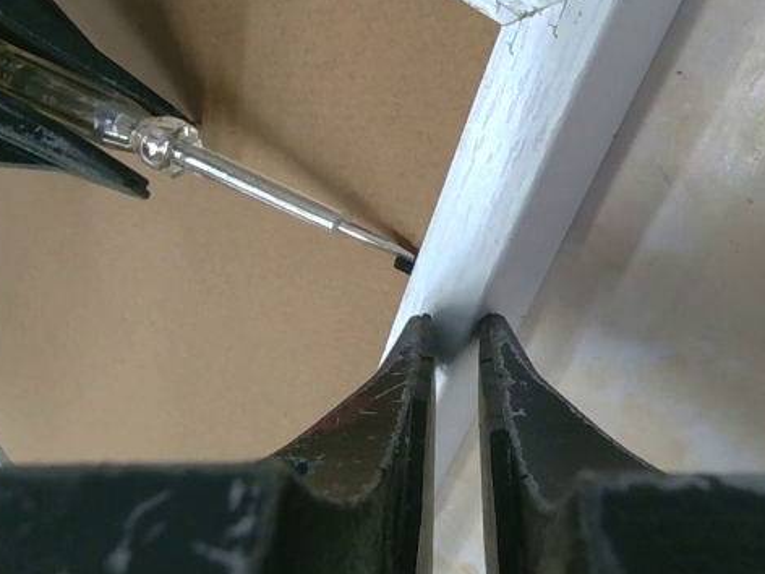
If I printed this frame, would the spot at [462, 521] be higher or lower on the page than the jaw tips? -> Lower.
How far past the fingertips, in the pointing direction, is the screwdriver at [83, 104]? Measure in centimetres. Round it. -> Approximately 6 centimetres.
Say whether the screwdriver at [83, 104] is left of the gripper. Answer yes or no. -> yes
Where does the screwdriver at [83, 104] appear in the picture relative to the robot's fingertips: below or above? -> Above.
